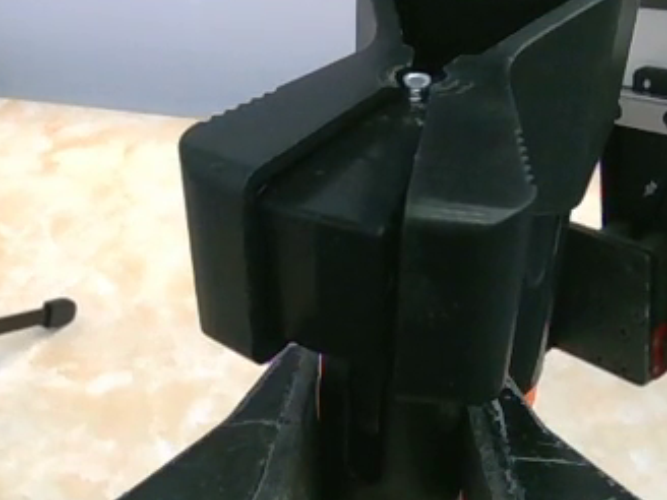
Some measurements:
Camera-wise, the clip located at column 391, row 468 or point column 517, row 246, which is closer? point column 517, row 246
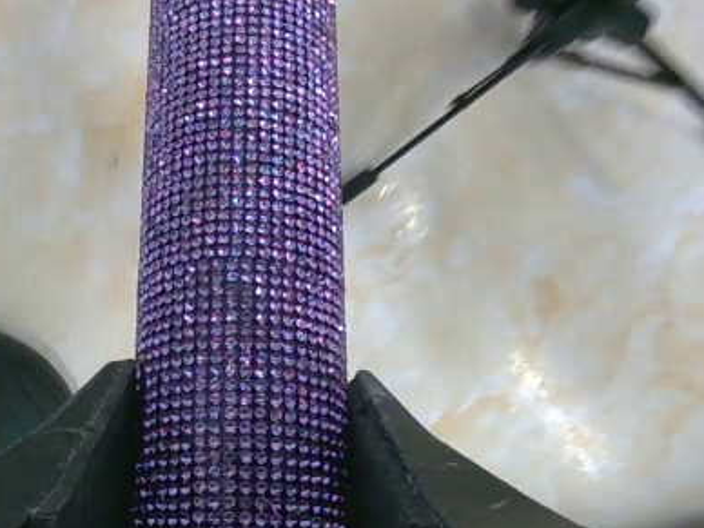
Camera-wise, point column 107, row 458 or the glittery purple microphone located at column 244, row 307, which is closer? point column 107, row 458
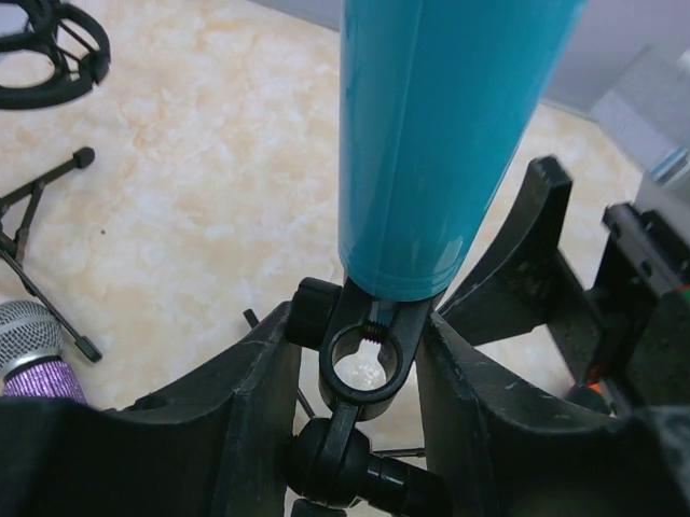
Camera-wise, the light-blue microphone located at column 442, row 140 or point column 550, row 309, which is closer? light-blue microphone located at column 442, row 140
